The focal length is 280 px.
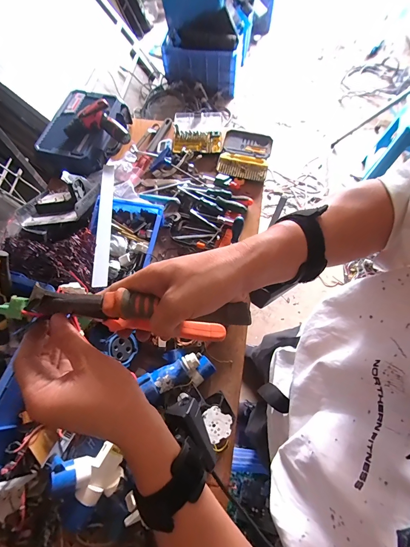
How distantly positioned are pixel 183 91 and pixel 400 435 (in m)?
2.593

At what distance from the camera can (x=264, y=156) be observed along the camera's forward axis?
1.097m

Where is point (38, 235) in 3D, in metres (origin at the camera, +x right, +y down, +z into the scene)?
(-0.477, -0.108, 0.794)

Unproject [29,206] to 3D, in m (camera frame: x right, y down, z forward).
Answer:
(-0.558, -0.212, 0.880)

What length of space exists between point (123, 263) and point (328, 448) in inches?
26.68

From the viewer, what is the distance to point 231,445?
0.722 metres

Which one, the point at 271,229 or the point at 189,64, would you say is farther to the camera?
the point at 189,64

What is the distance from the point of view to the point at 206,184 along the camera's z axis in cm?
102.7

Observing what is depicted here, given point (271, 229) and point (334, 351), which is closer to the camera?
point (271, 229)

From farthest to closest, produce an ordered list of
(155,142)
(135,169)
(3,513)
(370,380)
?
(155,142)
(135,169)
(3,513)
(370,380)

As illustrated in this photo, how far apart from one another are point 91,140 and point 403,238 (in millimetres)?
1051

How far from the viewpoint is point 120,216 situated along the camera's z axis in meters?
0.899

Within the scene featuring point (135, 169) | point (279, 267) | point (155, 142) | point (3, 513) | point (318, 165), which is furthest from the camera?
point (318, 165)

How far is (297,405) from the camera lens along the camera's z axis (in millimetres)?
414

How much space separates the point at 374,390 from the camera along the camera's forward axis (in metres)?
0.292

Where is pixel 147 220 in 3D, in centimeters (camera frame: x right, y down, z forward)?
(-19.0, -17.3, 91.3)

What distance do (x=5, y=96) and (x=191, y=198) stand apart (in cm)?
128.9

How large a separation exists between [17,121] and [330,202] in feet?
6.722

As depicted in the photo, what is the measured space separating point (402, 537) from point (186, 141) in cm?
117.4

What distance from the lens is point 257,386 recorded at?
138.7 centimetres

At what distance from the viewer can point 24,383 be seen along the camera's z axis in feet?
0.718

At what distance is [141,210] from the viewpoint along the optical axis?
914 mm
